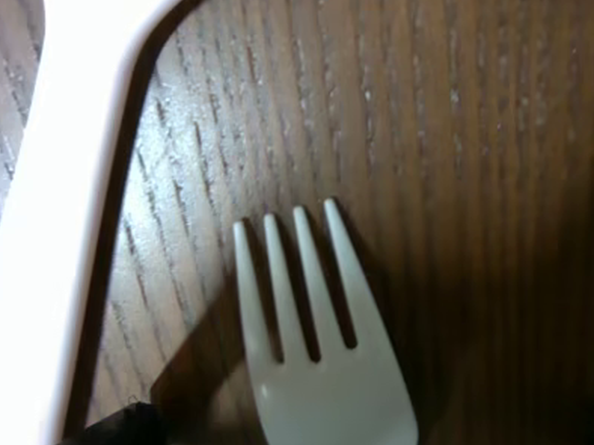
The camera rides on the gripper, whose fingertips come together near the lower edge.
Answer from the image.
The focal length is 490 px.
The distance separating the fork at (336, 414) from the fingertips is 1.0 centimeters.
